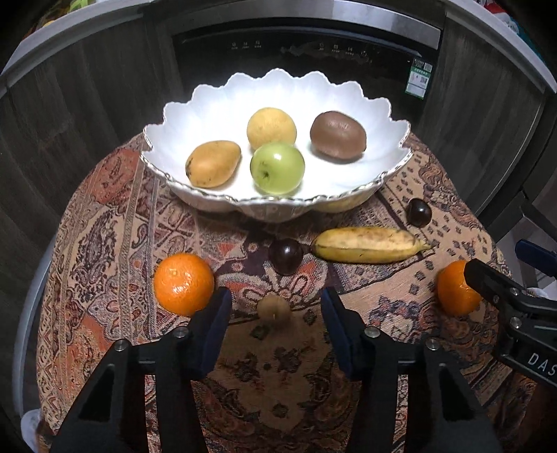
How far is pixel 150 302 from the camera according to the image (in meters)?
0.150

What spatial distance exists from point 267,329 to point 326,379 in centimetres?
5.5

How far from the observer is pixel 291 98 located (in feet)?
0.889

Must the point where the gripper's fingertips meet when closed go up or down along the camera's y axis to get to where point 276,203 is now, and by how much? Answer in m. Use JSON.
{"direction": "up", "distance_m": 0.053}

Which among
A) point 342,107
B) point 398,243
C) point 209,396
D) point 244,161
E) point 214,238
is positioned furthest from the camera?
point 342,107

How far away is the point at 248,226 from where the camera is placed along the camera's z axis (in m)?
0.190

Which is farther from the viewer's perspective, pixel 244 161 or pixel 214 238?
pixel 244 161

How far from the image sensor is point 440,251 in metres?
0.165

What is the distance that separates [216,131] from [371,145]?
7.68 inches

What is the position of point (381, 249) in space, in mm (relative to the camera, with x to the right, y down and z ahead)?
(81, 9, 148)

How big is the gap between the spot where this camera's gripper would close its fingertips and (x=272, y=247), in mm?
38

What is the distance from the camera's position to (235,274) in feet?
0.542

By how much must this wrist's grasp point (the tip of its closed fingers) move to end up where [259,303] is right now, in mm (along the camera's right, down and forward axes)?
(-11, 10, 10)

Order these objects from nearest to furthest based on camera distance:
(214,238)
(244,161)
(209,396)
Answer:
(209,396) → (214,238) → (244,161)

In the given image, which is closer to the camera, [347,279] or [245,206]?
[245,206]

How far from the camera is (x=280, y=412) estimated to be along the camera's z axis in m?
0.106

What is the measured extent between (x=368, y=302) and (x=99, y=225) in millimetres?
297

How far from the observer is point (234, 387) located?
0.117 metres

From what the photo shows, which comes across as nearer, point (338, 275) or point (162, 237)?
point (338, 275)

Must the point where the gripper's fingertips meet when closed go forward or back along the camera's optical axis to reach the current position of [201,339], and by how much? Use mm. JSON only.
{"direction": "back", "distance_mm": 56}

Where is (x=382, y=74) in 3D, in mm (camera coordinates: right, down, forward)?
(210, -321, 292)

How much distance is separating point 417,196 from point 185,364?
0.258 metres

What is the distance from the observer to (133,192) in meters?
0.222

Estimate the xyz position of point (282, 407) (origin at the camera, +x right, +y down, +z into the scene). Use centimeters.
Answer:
(0.5, 11.3, 10.9)

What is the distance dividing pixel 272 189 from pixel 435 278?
170 millimetres

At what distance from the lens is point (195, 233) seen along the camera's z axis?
0.611ft

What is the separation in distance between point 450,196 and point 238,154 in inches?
10.48
